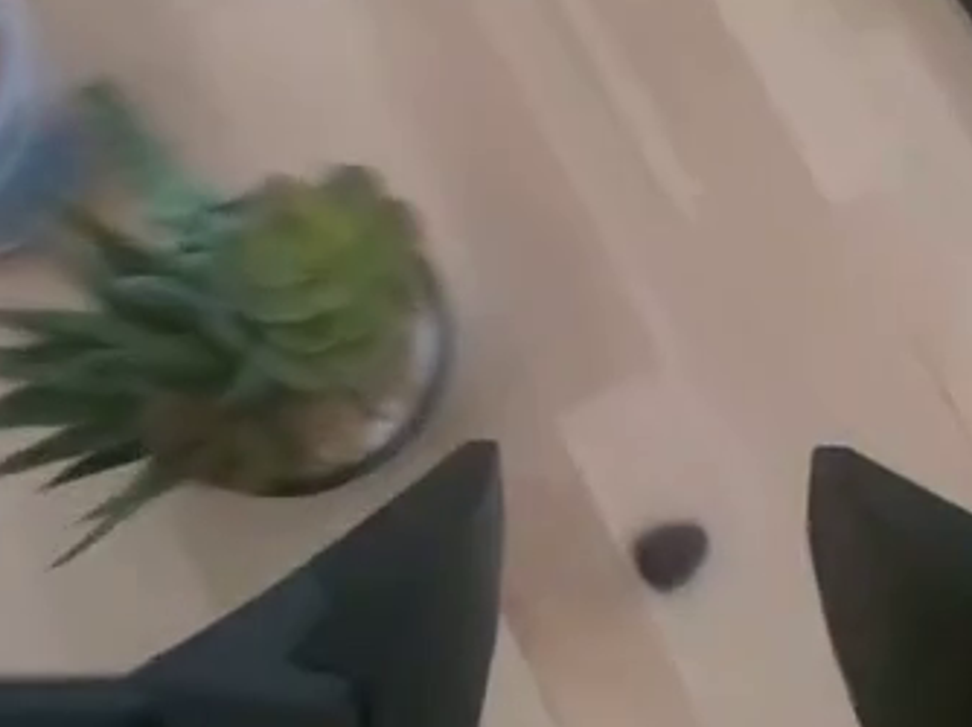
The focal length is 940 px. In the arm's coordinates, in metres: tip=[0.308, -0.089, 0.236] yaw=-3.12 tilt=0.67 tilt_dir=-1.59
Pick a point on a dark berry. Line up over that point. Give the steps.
Dark berry: at (667, 553)
Spot straight below the gripper: (581, 601)
Gap right in the picture ≈ 0.032 m
Gap up in the picture ≈ 0.017 m
Picture right, in the arm's axes = (cos(yaw), sin(yaw)) = (cos(-3.12), sin(-3.12)) = (-1.000, -0.022)
Picture up, in the arm's axes = (-sin(yaw), cos(yaw)) = (0.022, -1.000)
Move = gap right × picture right + gap up × picture up = 0.032 × (-1.000, -0.022) + 0.017 × (0.022, -1.000) = (-0.032, -0.018) m
New position = tip + move = (0.308, -0.089) + (-0.032, -0.018) = (0.276, -0.107) m
Length of the move = √((-0.032)² + (-0.018)²) = 0.037 m
Lined up before the move (within 0.02 m)? 0.037 ≥ 0.02, so no
